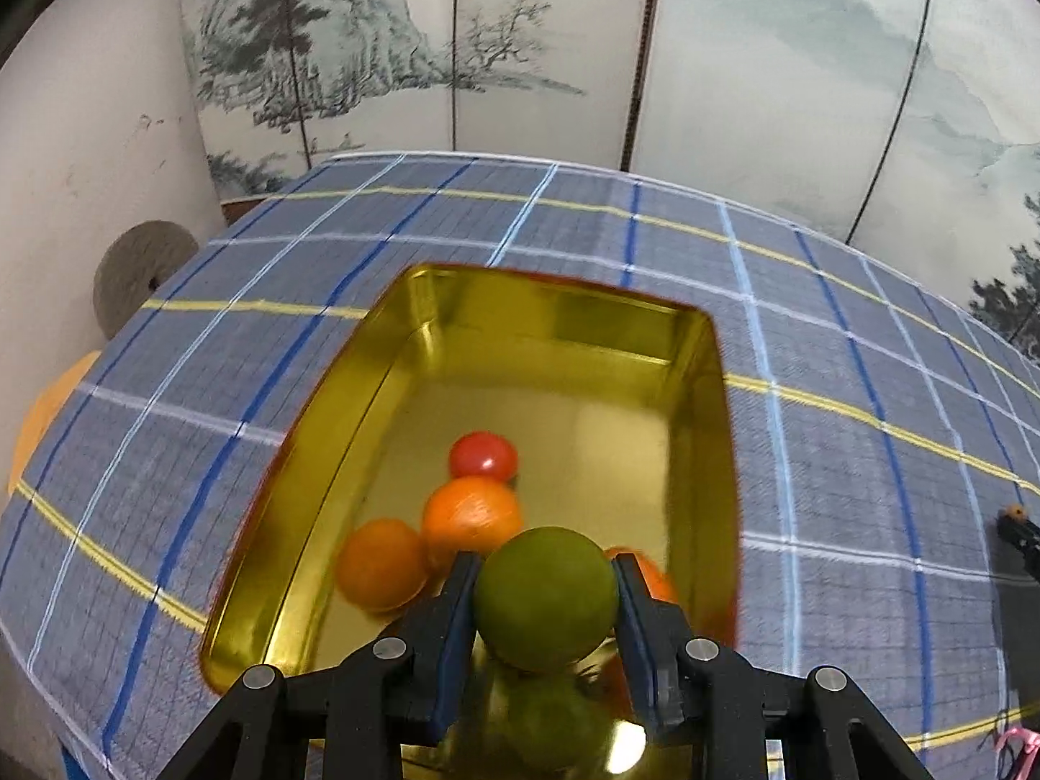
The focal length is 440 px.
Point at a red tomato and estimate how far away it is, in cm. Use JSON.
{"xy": [478, 453], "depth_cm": 18.6}
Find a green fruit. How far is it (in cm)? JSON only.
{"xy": [547, 590], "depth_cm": 9.5}
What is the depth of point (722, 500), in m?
0.17
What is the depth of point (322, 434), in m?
0.18
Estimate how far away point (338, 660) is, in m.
0.15
